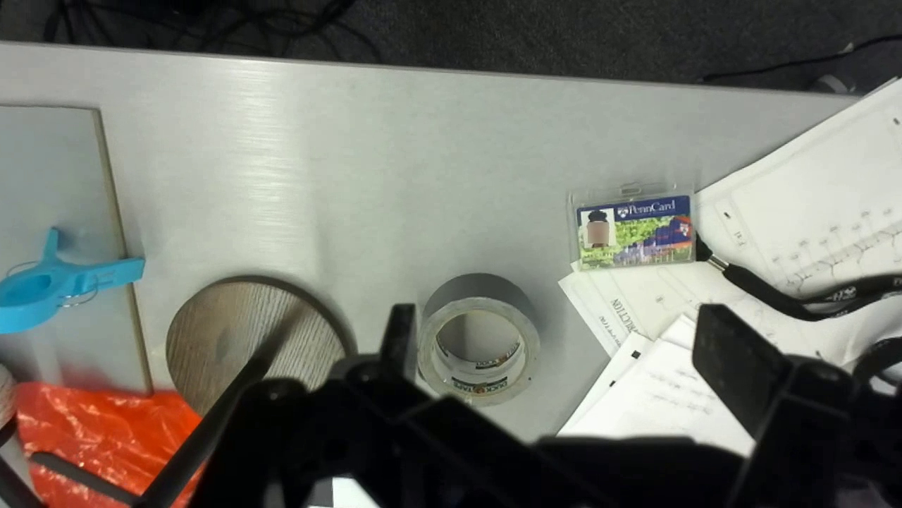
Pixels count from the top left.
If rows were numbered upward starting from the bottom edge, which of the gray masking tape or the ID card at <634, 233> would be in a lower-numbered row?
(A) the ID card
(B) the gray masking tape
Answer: B
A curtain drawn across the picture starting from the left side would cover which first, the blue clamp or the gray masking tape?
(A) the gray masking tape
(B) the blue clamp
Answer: B
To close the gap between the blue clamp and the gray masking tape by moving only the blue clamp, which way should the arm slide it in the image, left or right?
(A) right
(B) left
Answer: A
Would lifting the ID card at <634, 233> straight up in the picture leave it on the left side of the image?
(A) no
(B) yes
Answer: A
